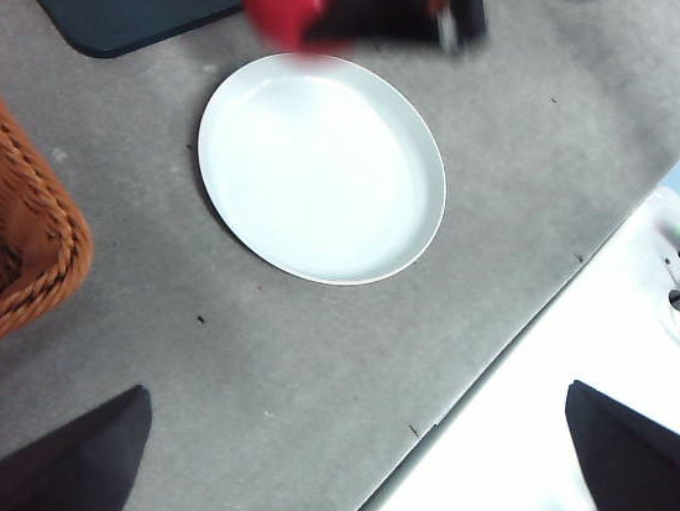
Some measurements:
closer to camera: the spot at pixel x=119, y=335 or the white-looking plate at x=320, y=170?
the spot at pixel x=119, y=335
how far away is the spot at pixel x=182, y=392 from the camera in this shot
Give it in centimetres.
~34.1 centimetres
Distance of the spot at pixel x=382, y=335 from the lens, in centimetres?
~39.7 centimetres
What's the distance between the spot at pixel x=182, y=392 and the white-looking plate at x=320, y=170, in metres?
~0.187 metres
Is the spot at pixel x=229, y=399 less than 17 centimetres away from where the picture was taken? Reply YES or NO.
NO
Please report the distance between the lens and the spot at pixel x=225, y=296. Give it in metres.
~0.370 metres
